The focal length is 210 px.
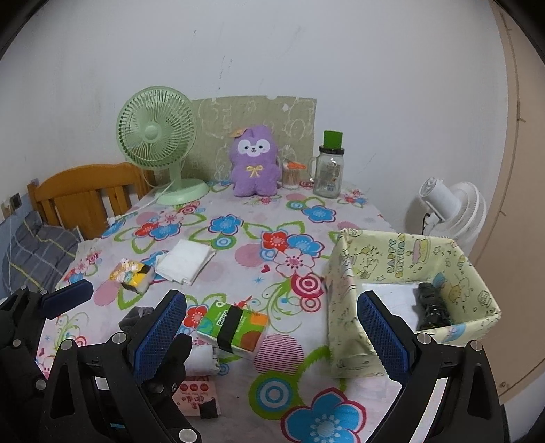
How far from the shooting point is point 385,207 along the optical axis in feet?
2.551

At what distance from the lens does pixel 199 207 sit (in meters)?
0.543

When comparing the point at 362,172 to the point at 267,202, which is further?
the point at 362,172

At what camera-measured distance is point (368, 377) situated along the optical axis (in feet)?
0.575

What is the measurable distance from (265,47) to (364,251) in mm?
645

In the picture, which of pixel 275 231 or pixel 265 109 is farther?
pixel 265 109

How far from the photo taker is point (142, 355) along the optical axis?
2.29 inches

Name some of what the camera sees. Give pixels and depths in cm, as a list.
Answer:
- white fan [450,210]: 56.5 cm
- yellow cartoon tissue pack [132,274]: 27.7 cm
- folded white cloth [186,260]: 32.1 cm
- purple plush [254,166]: 57.1 cm
- green tissue pack [234,328]: 21.6 cm
- yellow paper box [409,290]: 27.5 cm

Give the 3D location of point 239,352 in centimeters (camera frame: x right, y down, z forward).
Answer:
(-3.6, 14.1, 20.0)

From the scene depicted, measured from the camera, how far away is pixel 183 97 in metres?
0.408

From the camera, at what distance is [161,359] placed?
7.3 cm

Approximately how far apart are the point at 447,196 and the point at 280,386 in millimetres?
758

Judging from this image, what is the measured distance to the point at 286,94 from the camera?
58.8 cm

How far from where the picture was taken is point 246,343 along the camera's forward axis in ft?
0.659

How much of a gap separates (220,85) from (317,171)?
40.8 centimetres

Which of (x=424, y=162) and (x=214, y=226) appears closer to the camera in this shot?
(x=214, y=226)

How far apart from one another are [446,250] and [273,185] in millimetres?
458

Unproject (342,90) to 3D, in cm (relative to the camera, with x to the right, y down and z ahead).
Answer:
(22.5, -42.8, 57.4)
